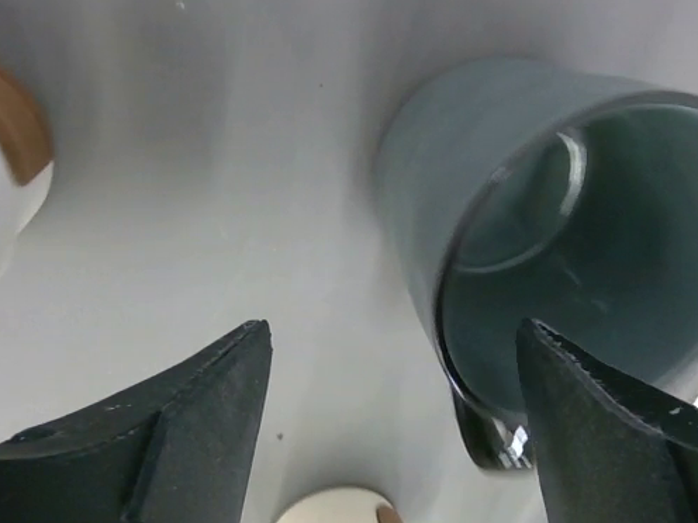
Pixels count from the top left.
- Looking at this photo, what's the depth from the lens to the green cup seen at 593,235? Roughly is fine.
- 18 centimeters
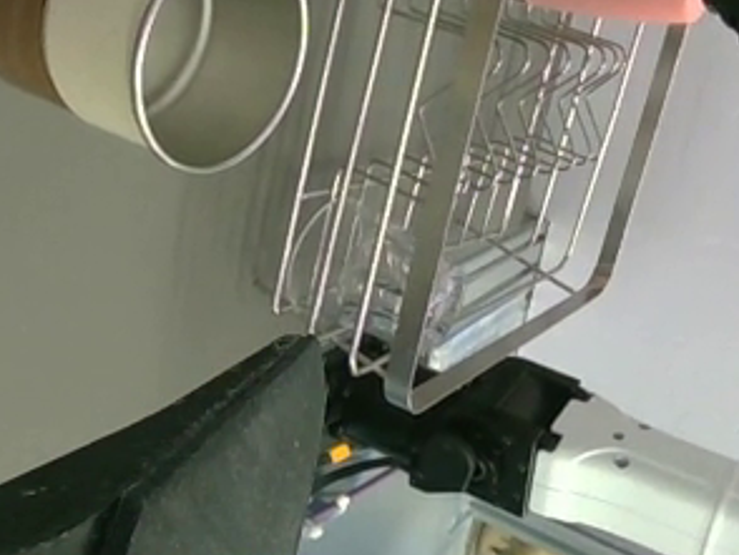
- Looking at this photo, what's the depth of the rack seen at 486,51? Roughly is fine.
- 40 centimeters
